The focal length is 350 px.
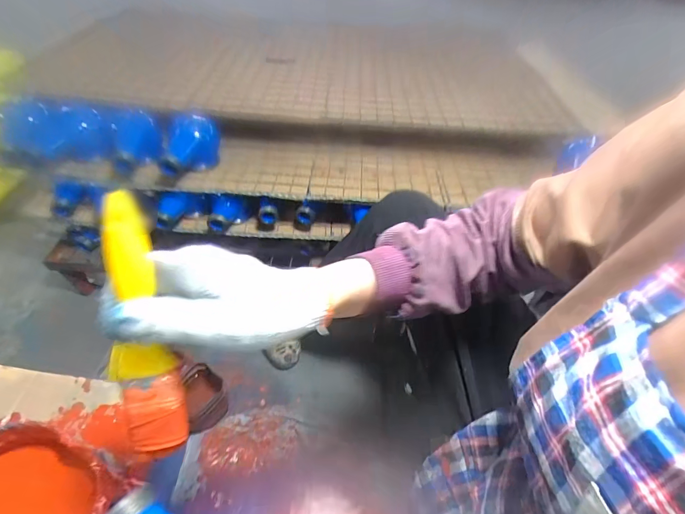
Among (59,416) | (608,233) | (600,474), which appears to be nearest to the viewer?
(600,474)

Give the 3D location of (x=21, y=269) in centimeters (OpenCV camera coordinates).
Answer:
(-79.0, 3.1, 86.7)

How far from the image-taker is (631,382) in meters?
0.17

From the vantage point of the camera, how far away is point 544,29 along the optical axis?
38.31 inches

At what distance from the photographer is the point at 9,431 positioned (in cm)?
34.3

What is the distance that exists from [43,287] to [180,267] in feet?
2.84

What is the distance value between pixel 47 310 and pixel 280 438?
2.033 ft

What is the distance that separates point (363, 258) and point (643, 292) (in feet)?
0.60

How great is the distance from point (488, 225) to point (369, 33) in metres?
0.33

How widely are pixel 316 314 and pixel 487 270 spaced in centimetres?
17.7

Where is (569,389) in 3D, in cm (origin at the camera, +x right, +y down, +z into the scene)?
(13.3, 7.8, 20.6)

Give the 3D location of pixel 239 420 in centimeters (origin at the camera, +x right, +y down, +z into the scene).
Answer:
(-18.7, 29.8, 64.2)

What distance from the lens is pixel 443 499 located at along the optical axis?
0.39 m

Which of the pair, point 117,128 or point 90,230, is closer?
point 117,128

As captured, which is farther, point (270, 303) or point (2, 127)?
point (2, 127)

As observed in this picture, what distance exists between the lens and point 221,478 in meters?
0.60

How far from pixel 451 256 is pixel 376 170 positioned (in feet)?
1.51

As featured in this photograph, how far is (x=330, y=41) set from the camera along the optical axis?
536 millimetres

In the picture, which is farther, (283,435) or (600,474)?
(283,435)

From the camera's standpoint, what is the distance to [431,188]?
27.88 inches

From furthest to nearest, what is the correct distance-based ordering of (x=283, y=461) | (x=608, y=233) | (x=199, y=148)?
(x=199, y=148) → (x=283, y=461) → (x=608, y=233)

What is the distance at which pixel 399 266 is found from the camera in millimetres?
300

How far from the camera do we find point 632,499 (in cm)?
15.7
